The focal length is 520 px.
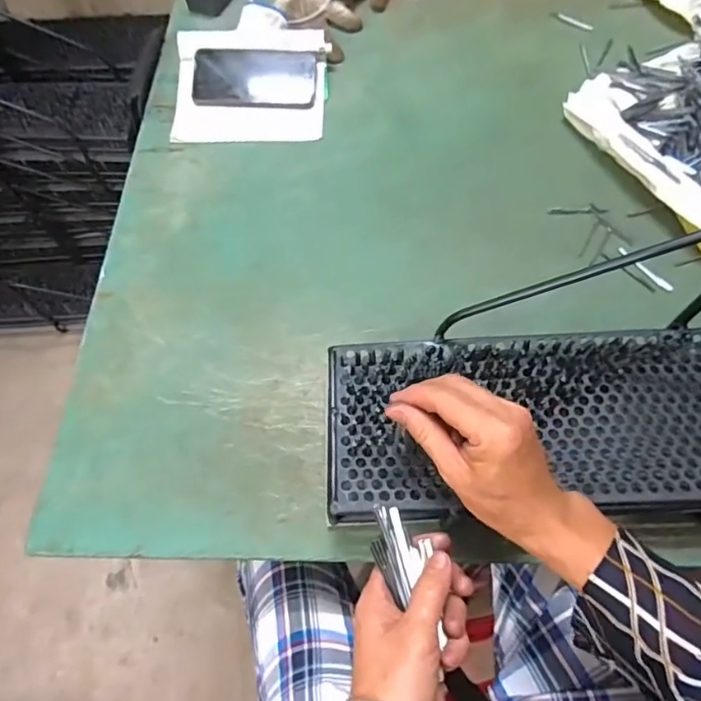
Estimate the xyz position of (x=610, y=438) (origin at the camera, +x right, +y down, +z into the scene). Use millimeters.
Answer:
(205, 69, 406)

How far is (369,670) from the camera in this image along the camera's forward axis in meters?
0.300

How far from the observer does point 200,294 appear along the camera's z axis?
0.567m

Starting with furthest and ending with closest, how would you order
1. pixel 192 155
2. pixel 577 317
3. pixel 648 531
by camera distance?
1. pixel 192 155
2. pixel 577 317
3. pixel 648 531

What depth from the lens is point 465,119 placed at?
659 mm

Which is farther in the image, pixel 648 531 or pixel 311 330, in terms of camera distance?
pixel 311 330

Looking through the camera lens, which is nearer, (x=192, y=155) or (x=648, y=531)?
(x=648, y=531)

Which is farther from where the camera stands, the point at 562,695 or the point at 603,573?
the point at 562,695

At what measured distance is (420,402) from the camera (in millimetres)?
337

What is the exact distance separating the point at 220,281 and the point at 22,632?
851 mm

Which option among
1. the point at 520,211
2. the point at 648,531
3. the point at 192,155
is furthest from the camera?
the point at 192,155

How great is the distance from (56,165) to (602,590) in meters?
1.185

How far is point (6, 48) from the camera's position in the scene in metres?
0.990

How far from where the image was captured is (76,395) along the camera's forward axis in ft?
1.692

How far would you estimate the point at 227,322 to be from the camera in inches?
21.76

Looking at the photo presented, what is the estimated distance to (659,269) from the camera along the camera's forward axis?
0.556 m

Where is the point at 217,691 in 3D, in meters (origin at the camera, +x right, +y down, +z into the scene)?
(-0.233, 0.598, 0.906)

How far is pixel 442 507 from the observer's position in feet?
1.255

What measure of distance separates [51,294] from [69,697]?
81.6 centimetres

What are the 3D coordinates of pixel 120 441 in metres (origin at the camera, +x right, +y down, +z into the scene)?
(-0.217, 0.086, 0.487)

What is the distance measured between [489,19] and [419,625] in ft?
2.606

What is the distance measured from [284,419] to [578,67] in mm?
616

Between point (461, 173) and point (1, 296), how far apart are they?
109.8cm
